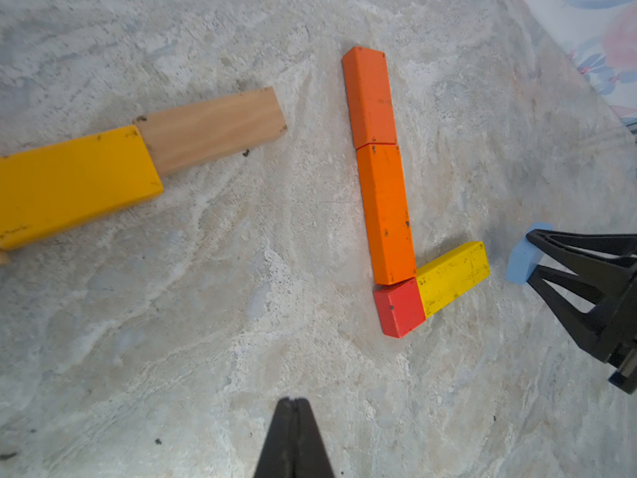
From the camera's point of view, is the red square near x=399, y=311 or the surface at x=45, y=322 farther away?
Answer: the red square near x=399, y=311
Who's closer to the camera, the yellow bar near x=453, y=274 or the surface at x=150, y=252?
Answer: the surface at x=150, y=252
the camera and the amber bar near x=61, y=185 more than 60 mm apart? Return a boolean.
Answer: true
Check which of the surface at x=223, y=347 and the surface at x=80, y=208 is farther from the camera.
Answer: the surface at x=223, y=347
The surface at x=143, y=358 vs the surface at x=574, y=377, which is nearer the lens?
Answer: the surface at x=143, y=358
